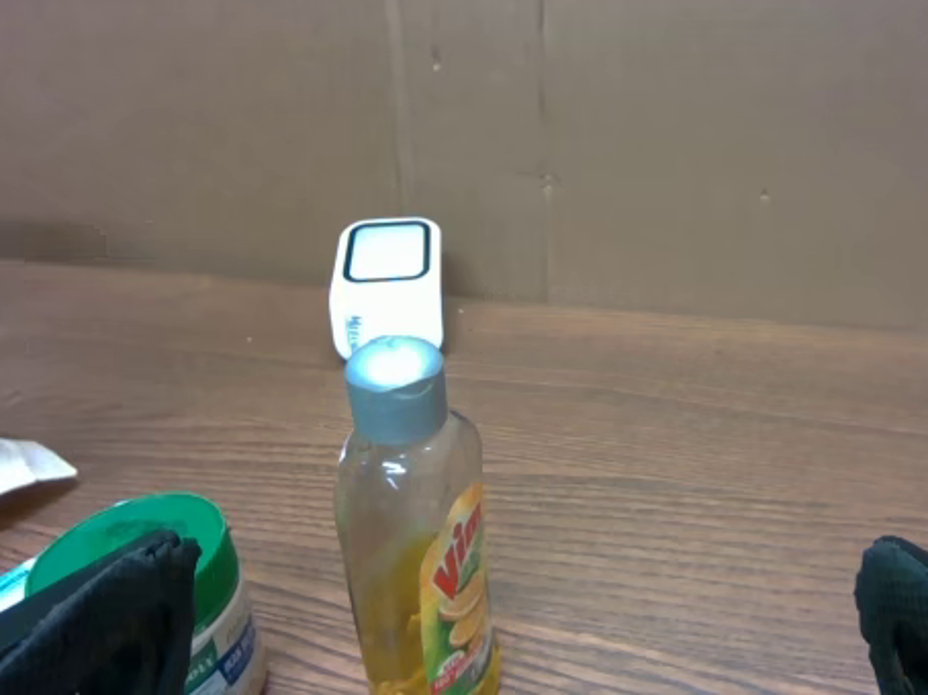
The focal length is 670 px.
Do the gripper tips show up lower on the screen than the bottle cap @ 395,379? Yes.
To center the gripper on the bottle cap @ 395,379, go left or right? For the bottle cap @ 395,379, it's left.
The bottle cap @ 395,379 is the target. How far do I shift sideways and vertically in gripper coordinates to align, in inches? Shift 1.8 in to the left and 1.1 in down.
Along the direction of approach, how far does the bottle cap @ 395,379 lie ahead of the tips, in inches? Still 4.1 in.
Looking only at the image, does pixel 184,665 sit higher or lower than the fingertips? In the image, pixel 184,665 appears lower than the fingertips.
